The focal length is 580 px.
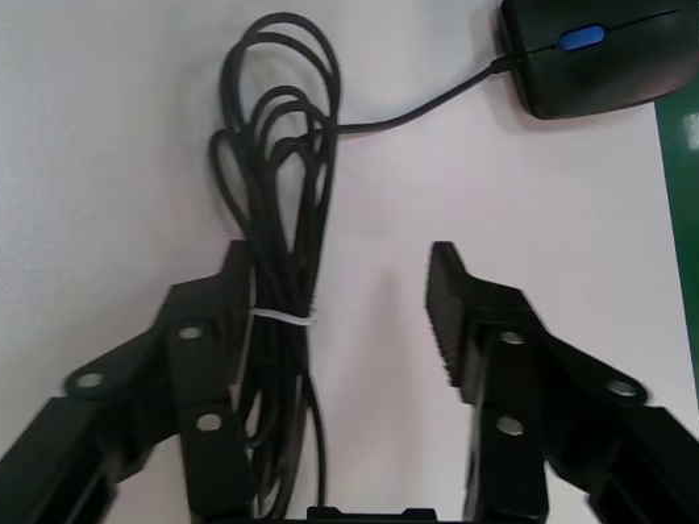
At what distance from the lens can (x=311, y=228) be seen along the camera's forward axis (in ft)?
0.56

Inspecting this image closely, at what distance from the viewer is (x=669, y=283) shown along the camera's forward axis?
241 mm

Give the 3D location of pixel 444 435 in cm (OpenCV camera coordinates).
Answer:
(3.1, 5.8, 19.6)

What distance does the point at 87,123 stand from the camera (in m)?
0.15

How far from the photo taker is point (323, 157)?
170 millimetres

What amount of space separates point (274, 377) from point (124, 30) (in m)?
0.11

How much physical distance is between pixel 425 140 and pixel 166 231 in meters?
0.09

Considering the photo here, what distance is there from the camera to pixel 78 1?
15.0 centimetres

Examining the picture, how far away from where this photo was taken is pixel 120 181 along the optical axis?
0.506ft

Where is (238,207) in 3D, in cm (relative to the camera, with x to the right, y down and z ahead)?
(-3.2, -1.6, 16.4)

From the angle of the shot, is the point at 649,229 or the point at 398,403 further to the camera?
the point at 649,229

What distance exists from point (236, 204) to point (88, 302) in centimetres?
4.8

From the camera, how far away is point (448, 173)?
0.20 metres

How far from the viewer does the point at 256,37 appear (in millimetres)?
165

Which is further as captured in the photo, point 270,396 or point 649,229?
point 649,229

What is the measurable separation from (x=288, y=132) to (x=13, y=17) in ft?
0.26

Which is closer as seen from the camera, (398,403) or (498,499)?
(498,499)

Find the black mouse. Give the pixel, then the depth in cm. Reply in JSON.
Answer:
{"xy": [604, 32], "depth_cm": 19.7}
